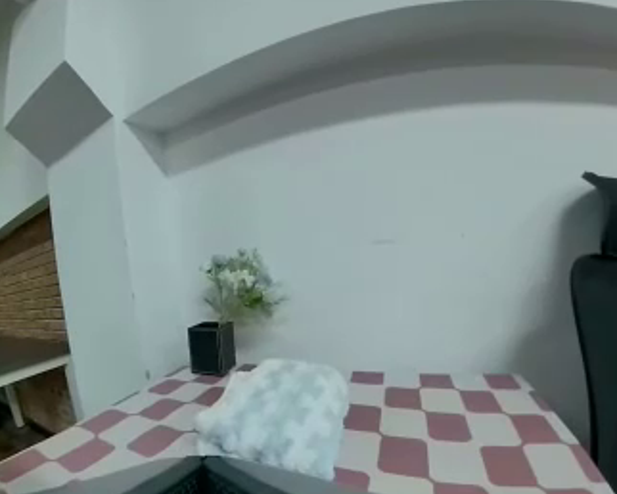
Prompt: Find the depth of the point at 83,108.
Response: 64.8 cm.

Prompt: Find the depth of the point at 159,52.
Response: 68.0 cm.

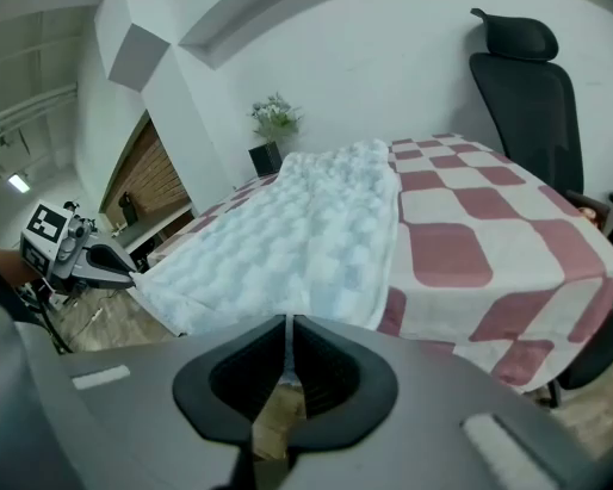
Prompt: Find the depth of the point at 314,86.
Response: 54.0 cm.

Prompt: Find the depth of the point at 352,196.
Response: 22.8 cm.

